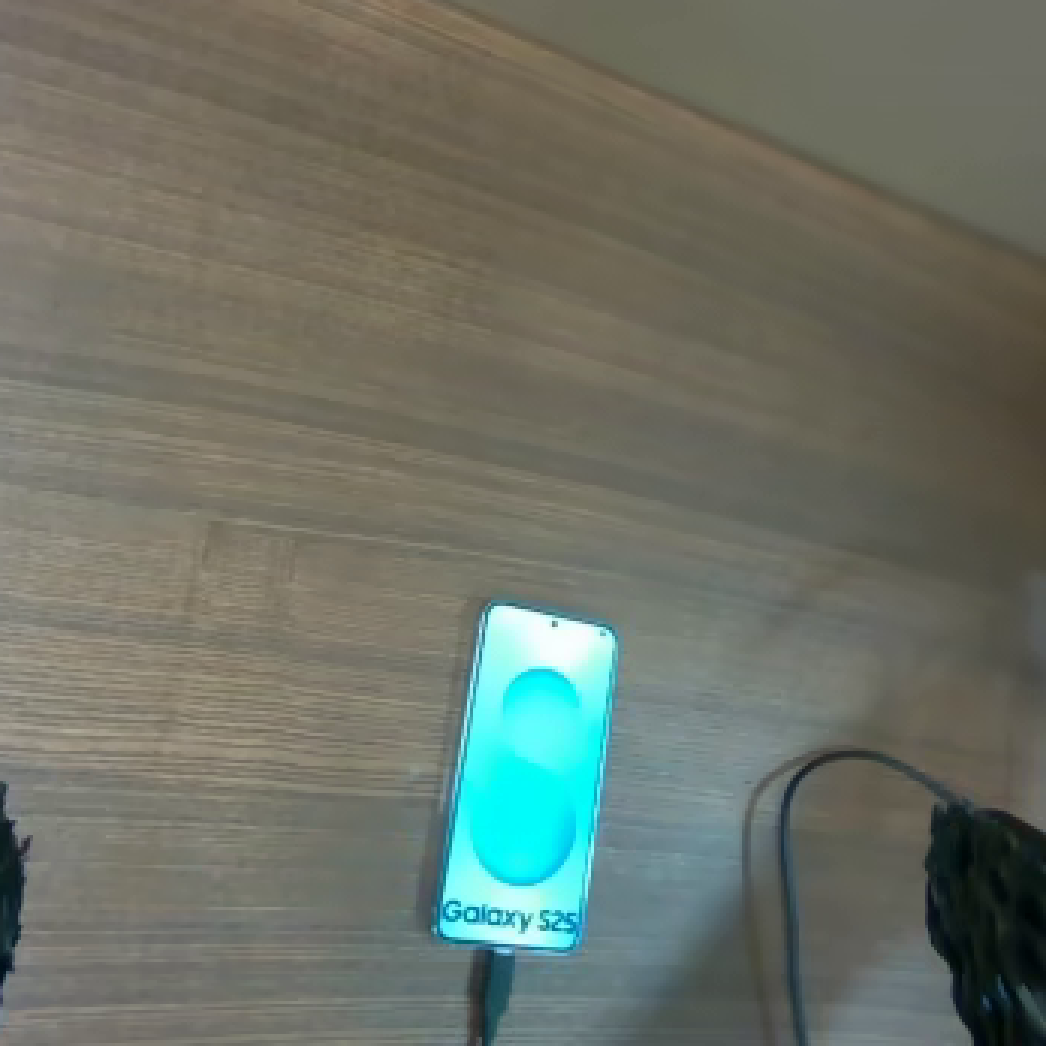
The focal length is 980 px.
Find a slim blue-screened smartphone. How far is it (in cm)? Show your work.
Position in the image: (523, 839)
Opposite edges: (506, 945), (550, 613)
Apparent size = √((550 − 506)² + (945 − 613)²) = 335 px
Physical size ≈ 14.4 cm
Distance = focal length × physical size / apparent size = 980 × 14.4 / 335 = 42.1 cm
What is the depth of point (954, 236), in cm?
63.8
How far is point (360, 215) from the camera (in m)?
0.455
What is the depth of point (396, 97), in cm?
47.5
